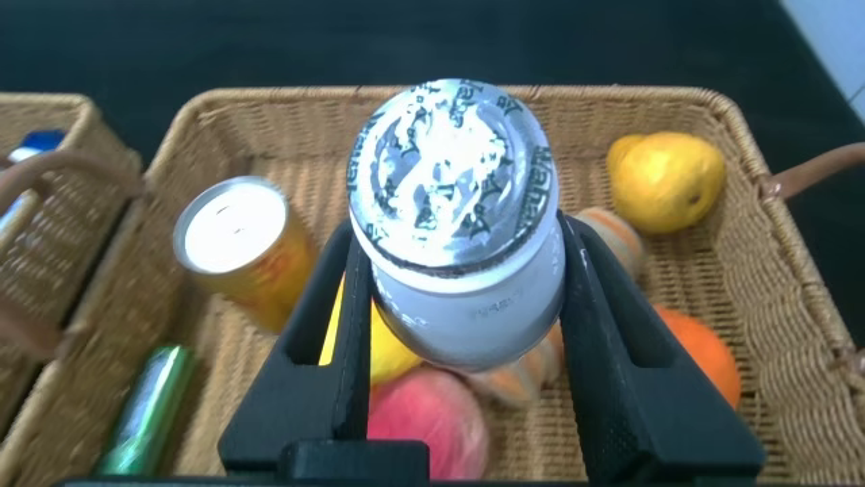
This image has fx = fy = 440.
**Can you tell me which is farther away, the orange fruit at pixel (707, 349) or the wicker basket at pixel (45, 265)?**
The wicker basket

